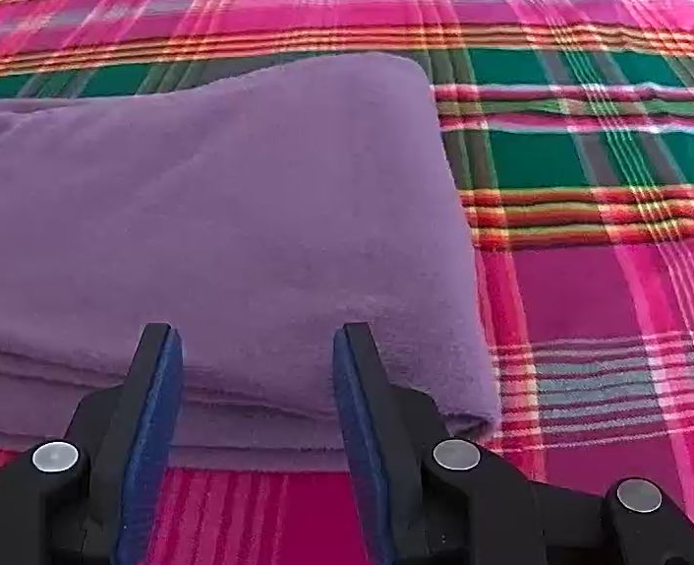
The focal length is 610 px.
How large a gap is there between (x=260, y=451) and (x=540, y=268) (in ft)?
0.336

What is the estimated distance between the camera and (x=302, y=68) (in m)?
0.205

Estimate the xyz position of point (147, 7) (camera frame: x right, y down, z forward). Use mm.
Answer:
(-131, -182, 359)

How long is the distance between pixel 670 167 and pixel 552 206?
6.3 cm

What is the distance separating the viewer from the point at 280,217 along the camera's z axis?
165mm

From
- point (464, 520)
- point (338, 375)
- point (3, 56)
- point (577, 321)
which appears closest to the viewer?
point (464, 520)

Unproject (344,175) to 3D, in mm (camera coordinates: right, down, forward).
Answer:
(-1, -31, 173)

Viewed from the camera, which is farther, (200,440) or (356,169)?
(356,169)

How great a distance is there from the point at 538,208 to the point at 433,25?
0.158m

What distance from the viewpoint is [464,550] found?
71mm

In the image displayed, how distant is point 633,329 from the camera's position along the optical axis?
0.168m

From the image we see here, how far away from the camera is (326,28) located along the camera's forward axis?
315 millimetres

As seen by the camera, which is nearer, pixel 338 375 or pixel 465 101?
pixel 338 375

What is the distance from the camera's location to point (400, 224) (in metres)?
0.159

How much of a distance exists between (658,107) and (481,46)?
0.098 m

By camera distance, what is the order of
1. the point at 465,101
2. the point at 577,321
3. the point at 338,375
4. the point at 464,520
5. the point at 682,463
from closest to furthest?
the point at 464,520, the point at 338,375, the point at 682,463, the point at 577,321, the point at 465,101

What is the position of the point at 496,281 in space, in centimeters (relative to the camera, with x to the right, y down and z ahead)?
(4.6, 0.0, 18.4)

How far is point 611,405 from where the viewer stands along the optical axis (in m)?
0.151

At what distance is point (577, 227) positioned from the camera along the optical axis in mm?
199

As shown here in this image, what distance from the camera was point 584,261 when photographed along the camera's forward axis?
18.8cm

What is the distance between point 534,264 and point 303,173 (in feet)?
0.259

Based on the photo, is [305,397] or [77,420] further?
[305,397]
